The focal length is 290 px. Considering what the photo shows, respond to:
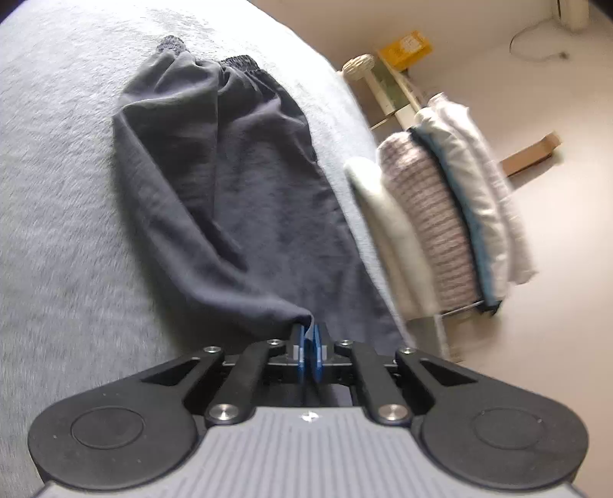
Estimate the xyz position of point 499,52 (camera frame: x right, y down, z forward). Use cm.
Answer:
(136.3, -149.3, 128.1)

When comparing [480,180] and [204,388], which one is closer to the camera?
[204,388]

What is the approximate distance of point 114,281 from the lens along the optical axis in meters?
0.152

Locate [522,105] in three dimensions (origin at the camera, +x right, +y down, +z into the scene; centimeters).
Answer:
(135.8, -99.1, 123.5)

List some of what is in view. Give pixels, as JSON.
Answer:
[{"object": "grey blanket", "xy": [58, 230]}, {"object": "elastic waistband", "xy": [241, 63]}, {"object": "dark grey trousers", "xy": [230, 184]}]

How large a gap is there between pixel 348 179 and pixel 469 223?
234 mm

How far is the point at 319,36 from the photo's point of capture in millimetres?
1216

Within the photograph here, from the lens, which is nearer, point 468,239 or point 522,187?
point 468,239

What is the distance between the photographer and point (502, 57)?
127.4 cm

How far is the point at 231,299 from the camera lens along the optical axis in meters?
0.177

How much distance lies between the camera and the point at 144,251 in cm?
17.8

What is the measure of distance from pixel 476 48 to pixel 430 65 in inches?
17.24

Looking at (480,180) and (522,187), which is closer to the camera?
(480,180)

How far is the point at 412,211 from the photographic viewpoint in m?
0.434

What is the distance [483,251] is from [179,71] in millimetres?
446

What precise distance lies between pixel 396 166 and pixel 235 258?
0.330 meters

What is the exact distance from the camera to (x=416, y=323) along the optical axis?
54.2 cm

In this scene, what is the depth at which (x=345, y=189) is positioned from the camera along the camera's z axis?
492 millimetres
